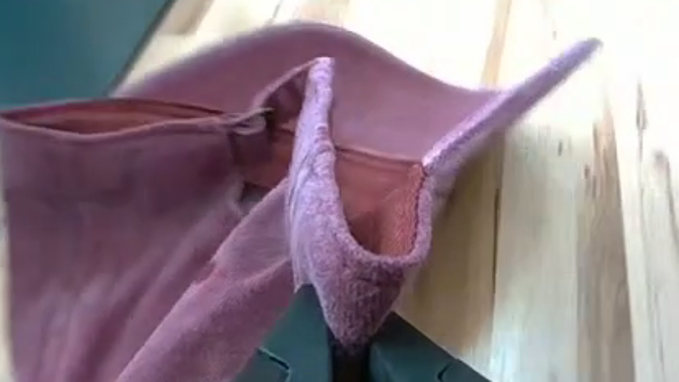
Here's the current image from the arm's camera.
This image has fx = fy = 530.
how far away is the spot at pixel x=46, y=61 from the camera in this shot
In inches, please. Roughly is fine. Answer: 10
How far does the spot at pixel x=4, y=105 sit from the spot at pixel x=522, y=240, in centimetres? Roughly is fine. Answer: 25
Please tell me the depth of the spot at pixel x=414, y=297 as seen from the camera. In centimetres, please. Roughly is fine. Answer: 20
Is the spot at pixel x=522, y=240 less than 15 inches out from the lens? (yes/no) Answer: yes
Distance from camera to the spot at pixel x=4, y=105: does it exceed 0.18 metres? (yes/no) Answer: yes
